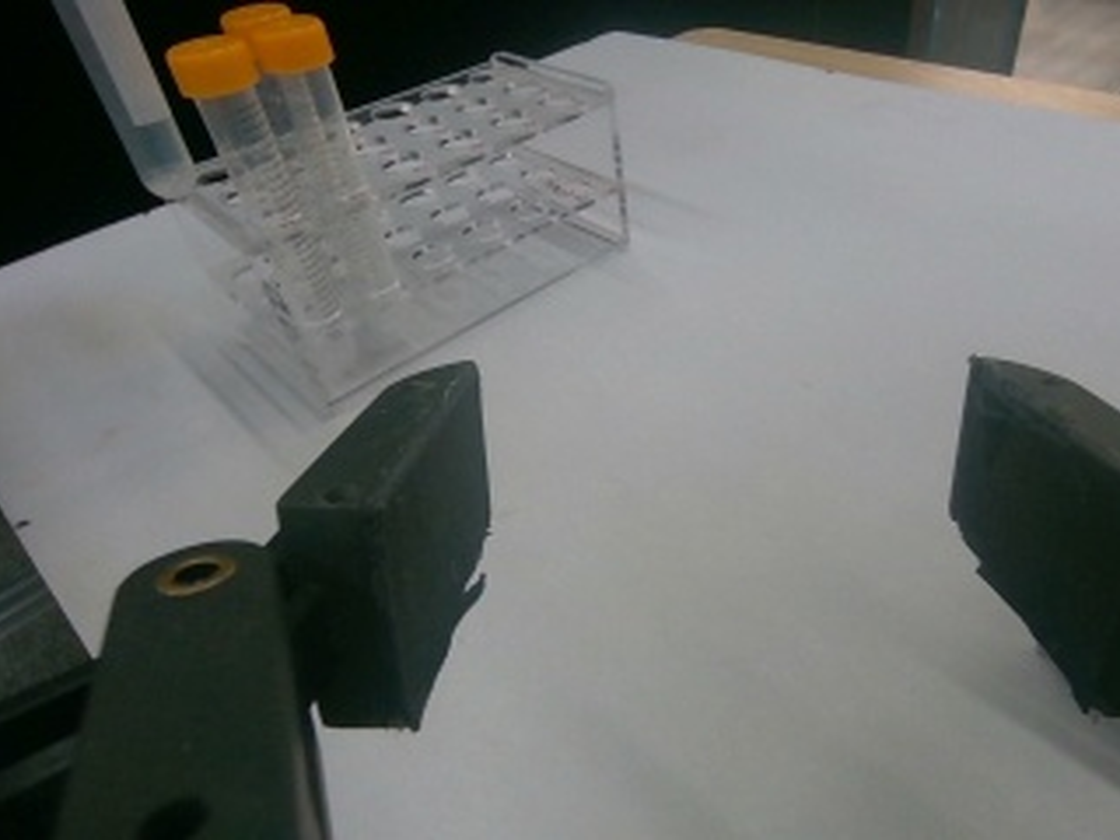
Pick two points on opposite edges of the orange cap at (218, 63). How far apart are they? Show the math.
Physical span ≈ 2.0 cm
Edge pixels: (176, 78), (249, 53)
Span in pixels = √((249 - 176)² + (78 - 53)²) = 77 px
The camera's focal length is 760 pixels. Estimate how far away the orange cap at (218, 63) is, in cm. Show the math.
Depth = focal length × physical span / span in pixels = 760 × 2.0 / 77 = 19.7 cm
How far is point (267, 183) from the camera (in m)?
0.23
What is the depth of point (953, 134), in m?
0.41
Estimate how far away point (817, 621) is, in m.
0.20
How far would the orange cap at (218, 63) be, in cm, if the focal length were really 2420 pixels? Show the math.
Depth = focal length × physical span / span in pixels = 2420 × 2.0 / 77 = 62.9 cm
